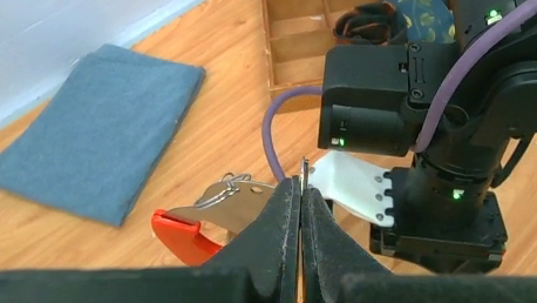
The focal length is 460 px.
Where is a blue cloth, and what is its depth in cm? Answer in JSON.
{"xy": [88, 154], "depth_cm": 56.7}
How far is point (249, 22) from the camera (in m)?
0.69
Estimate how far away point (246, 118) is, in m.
0.59
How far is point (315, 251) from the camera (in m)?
0.09
